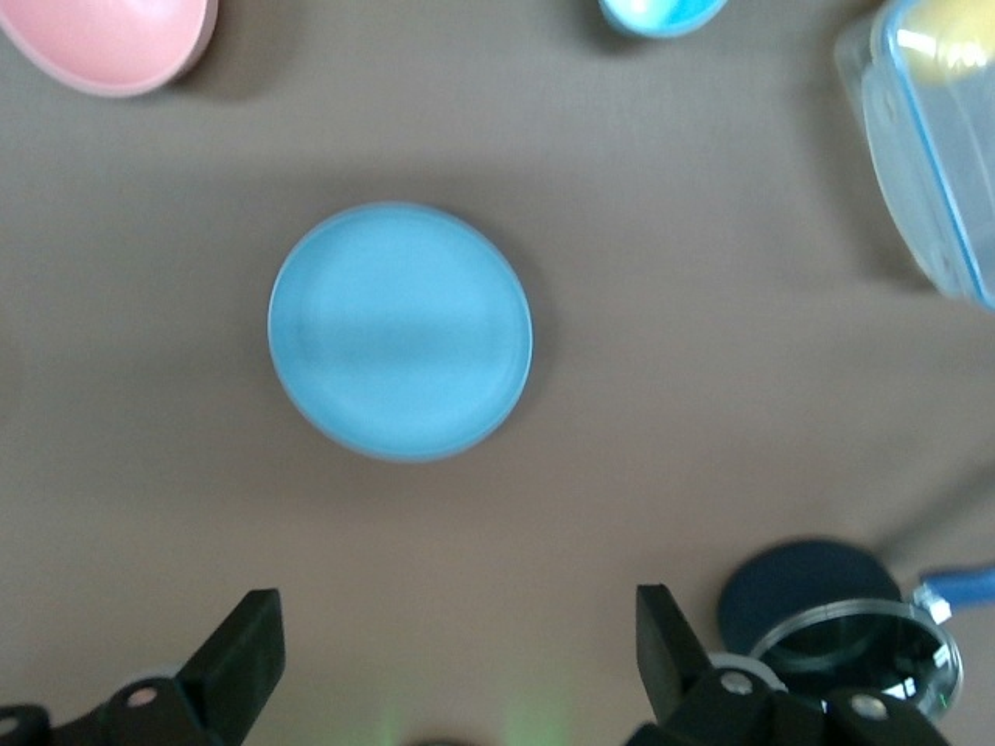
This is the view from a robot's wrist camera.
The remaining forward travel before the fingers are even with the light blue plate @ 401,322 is 0.317 m.
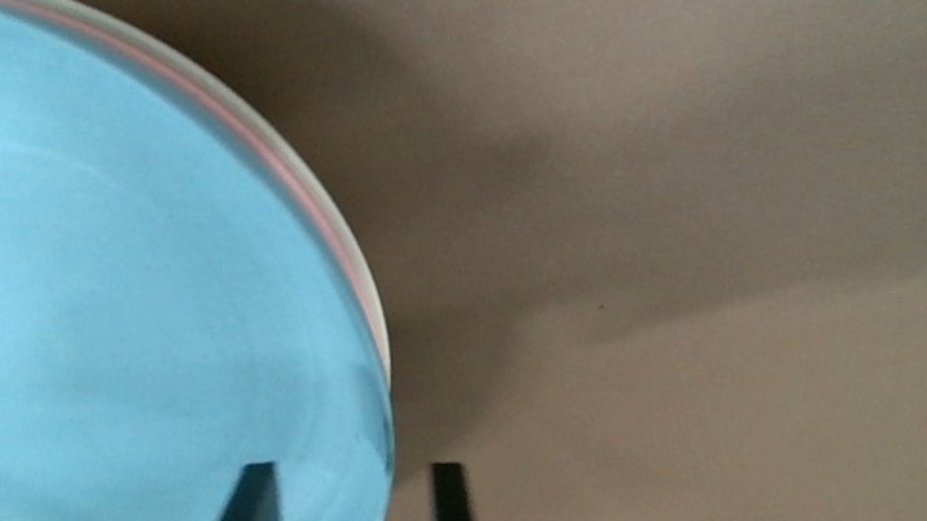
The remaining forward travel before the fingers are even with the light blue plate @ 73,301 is 0.035 m.
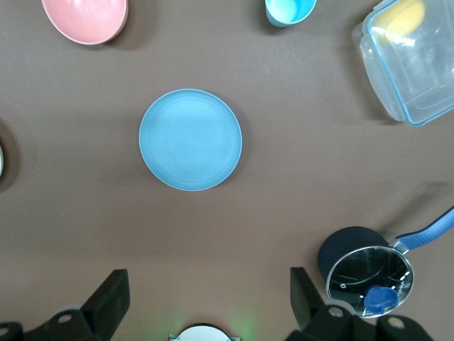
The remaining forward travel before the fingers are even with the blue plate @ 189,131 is 0.394 m.
